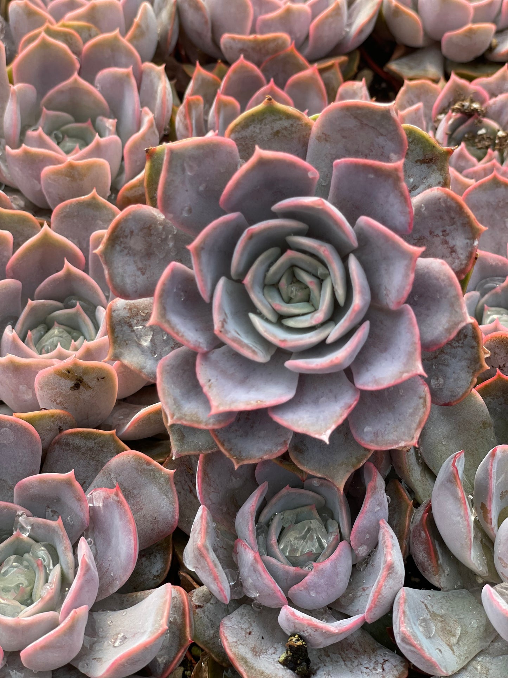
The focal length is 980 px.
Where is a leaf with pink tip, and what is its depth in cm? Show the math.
Position in the image: (463, 518)
Endpoints: (443, 464), (477, 574)
Apparent size = sqrt((477 - 443)^2 + (574 - 464)^2) = 115 px
Actual size ≈ 3.9 cm
Distance from the camera = focal length * actual size / apparent size = 980 * 3.9 / 115 = 33.2 cm
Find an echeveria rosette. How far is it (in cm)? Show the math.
Position in the image: (326, 286)
Endpoints: (283, 451), (332, 104)
Apparent size = sqrt((332 - 283)^2 + (451 - 104)^2) = 350 px
Actual size ≈ 11.5 cm
Distance from the camera = focal length * actual size / apparent size = 980 * 11.5 / 350 = 32.2 cm
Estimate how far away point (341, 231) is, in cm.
31.4
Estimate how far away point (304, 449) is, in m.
0.332
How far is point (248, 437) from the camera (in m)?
0.324
